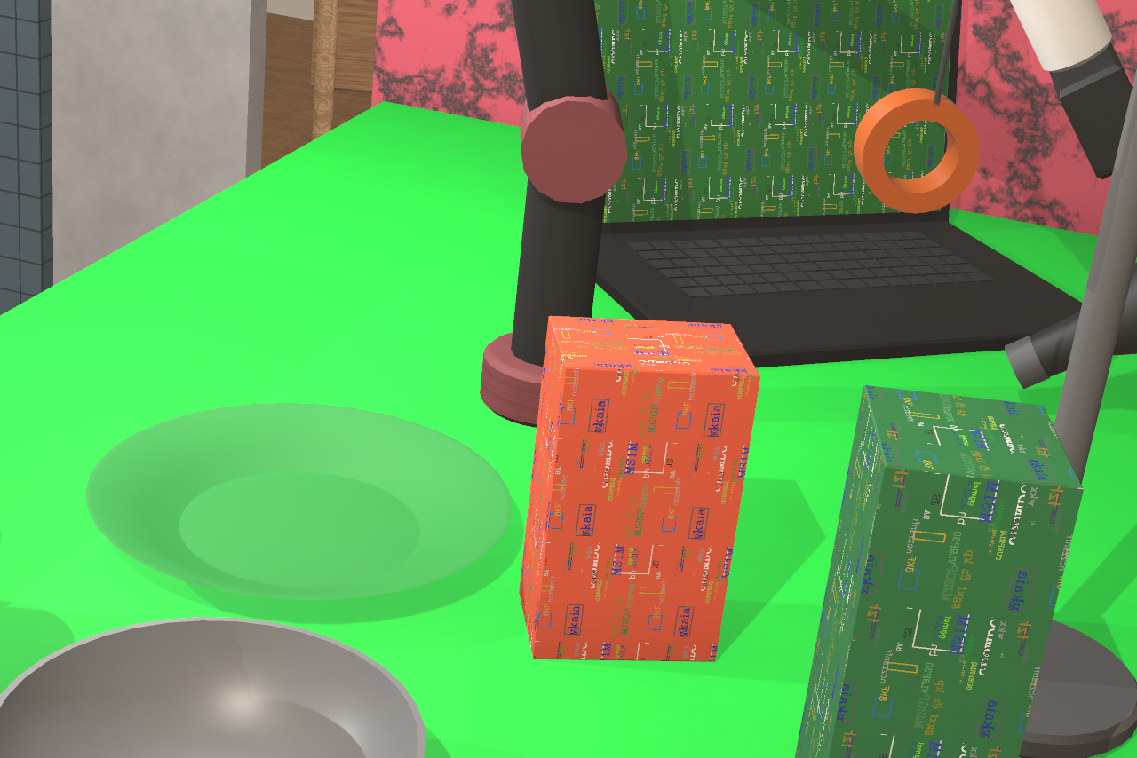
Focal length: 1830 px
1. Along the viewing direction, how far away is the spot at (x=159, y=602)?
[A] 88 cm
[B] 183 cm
[A] 88 cm
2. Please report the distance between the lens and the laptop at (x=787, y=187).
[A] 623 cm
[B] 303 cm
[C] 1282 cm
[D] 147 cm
[D] 147 cm
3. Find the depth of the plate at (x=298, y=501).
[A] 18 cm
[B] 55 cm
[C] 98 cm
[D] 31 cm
[C] 98 cm
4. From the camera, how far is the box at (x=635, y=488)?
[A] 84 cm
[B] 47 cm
[A] 84 cm
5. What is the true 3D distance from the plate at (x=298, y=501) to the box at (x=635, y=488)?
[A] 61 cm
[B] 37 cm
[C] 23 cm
[C] 23 cm
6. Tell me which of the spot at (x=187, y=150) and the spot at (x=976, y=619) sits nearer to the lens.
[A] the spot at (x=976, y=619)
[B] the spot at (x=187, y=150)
[A] the spot at (x=976, y=619)
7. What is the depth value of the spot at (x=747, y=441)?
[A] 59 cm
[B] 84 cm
[B] 84 cm
